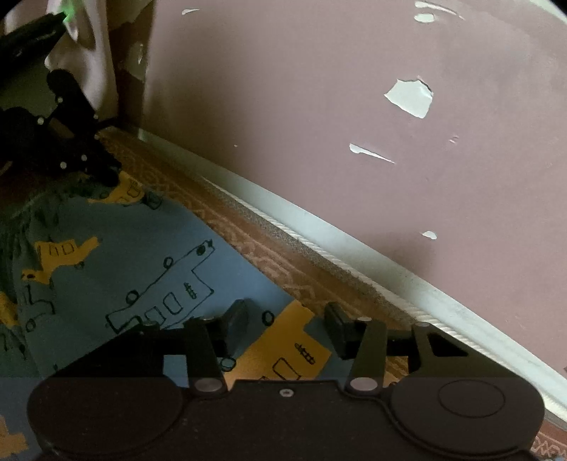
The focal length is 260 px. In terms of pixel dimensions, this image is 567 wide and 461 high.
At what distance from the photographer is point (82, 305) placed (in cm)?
13.9

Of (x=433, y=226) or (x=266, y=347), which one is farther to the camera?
(x=433, y=226)

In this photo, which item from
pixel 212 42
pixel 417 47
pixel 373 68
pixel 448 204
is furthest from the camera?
pixel 212 42

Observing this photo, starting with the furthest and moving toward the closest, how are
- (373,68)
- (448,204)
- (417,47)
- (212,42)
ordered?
1. (212,42)
2. (448,204)
3. (373,68)
4. (417,47)

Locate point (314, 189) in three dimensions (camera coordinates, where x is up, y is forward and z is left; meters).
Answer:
(0.044, 0.215, -0.023)

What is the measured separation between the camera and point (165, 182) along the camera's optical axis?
221 millimetres

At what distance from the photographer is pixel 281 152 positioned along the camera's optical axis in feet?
0.71

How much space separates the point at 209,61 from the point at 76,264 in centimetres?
21.1

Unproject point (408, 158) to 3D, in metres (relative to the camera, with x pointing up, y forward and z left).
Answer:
(0.055, 0.153, -0.079)

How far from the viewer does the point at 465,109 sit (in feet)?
0.36

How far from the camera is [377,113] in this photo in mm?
148

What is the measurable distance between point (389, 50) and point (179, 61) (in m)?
0.22

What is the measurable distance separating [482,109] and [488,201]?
2.28 inches

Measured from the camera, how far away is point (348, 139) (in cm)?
17.3

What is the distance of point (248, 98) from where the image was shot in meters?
0.20

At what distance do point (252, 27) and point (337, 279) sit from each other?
20.3 cm

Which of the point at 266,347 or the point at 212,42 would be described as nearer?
the point at 266,347

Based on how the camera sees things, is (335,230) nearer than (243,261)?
No

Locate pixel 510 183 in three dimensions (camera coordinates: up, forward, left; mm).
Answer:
(36, 114, -135)

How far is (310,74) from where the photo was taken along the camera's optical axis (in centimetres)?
15.9

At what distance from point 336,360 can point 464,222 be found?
122 millimetres

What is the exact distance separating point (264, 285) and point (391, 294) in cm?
8.8

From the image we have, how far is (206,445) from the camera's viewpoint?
0.04 m
